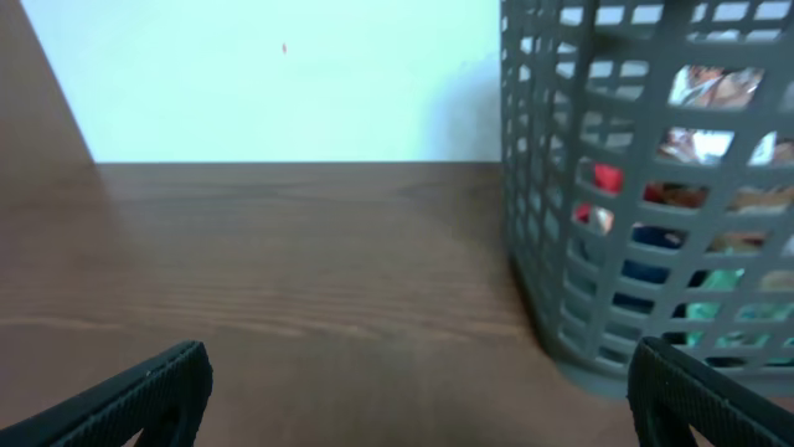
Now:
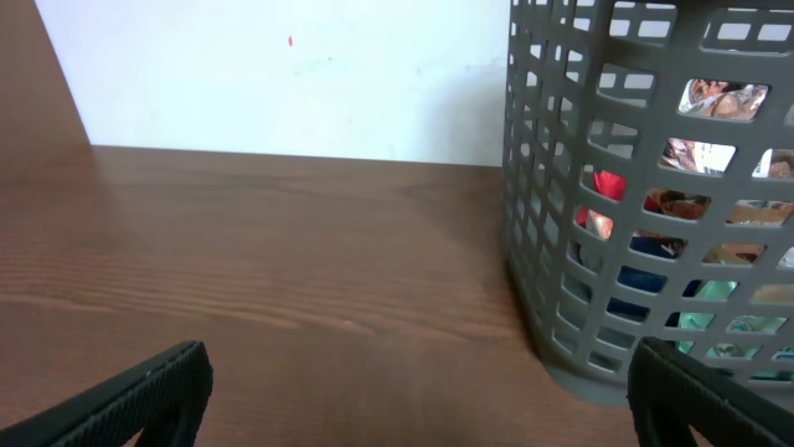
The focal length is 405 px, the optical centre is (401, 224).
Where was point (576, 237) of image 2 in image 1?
[576, 232]
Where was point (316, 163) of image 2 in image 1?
[317, 168]
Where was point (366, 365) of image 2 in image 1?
[374, 370]
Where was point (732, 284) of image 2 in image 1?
[738, 273]
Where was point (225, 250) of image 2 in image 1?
[229, 260]
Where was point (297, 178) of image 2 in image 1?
[298, 184]
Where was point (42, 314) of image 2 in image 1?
[53, 334]
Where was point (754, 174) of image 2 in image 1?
[755, 159]
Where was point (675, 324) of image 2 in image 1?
[682, 315]
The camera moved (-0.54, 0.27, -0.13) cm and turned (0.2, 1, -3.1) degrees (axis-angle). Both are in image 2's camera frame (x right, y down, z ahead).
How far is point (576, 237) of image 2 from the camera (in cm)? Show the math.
In image 1: (576, 232)
Lens distortion: small
Without the rotation = (576, 232) rotated by (-0.2, -1, 3.1) degrees = (567, 243)
Parallax in x = 567 − 576 = -9 px, too small to triangulate
Estimated depth ≈ 21.4 cm
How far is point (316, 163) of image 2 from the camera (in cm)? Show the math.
In image 1: (317, 168)
Lens distortion: small
Without the rotation = (317, 168) rotated by (-0.2, -1, 3.1) degrees = (313, 165)
Parallax in x = 313 − 316 = -3 px, too small to triangulate
Estimated depth ≈ 61.1 cm
